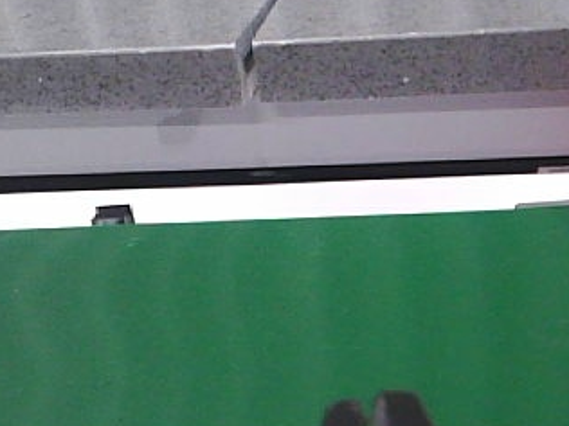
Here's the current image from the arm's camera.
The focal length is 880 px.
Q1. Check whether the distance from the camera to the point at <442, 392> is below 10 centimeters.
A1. No.

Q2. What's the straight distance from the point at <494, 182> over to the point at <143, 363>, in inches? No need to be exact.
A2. It's about 12 inches.

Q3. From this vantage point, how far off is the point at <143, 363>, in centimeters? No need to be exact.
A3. 31 centimeters.

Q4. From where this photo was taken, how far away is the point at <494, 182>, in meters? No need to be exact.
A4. Somewhere near 0.54 meters.

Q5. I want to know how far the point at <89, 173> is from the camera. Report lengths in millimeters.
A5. The point at <89, 173> sits about 606 millimeters away.

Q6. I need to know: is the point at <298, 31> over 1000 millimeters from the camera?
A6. No.

